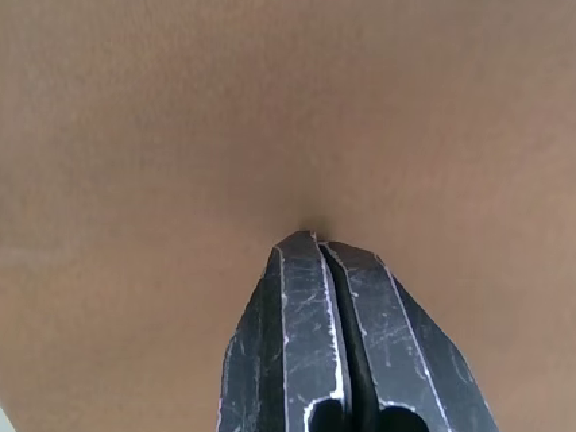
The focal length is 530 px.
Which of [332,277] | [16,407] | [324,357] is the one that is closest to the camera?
[324,357]

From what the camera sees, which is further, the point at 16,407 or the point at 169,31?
the point at 16,407

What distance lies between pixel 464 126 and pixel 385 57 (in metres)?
0.018

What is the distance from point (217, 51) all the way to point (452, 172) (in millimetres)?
45

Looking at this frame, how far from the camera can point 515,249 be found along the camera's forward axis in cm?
10.3

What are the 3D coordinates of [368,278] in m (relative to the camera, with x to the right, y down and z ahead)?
(0.012, 0.010, 0.083)

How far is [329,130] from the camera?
0.090m

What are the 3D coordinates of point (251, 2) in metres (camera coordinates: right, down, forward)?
(-0.006, -0.033, 0.080)

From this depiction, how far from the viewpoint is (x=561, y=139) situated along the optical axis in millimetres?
92

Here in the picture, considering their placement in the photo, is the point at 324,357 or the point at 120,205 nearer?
the point at 324,357

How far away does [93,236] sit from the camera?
101 mm

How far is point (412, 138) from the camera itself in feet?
0.298

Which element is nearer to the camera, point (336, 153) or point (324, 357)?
point (324, 357)

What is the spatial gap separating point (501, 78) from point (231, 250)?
5.7 centimetres

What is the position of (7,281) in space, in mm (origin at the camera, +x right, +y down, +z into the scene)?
(-56, 13, 104)

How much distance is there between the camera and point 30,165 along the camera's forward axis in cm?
9.2

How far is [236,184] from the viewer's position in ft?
0.314

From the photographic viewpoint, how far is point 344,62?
85 mm

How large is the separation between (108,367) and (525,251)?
0.091m

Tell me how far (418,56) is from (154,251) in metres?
0.060

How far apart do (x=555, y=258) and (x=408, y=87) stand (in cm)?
4.7

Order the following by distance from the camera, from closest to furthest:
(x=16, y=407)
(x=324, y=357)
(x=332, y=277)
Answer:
(x=324, y=357), (x=332, y=277), (x=16, y=407)

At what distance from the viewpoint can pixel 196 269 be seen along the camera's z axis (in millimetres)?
106
